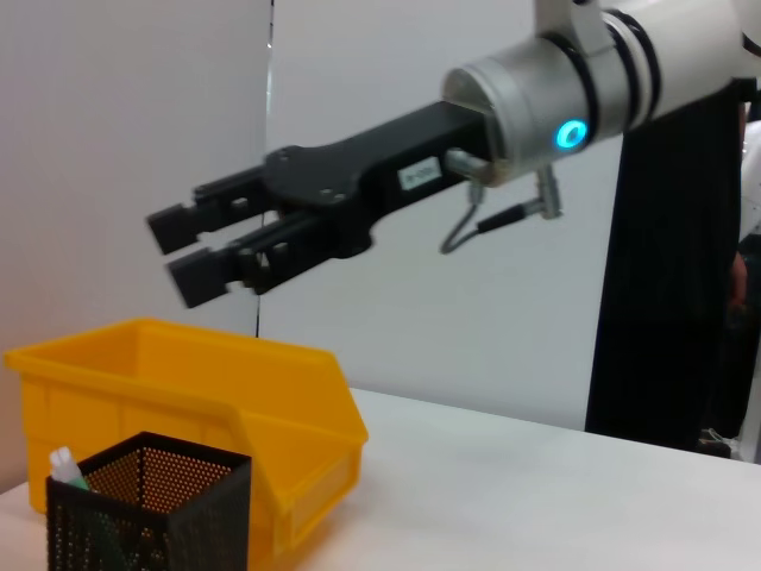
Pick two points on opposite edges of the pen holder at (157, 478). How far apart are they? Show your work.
Real size ≈ 9.5 cm
Edge pixels: (48, 502), (249, 502)
Apparent size = 249 − 48 = 201 px
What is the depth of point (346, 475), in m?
0.53
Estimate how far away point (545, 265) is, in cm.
78.8
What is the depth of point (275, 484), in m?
0.57
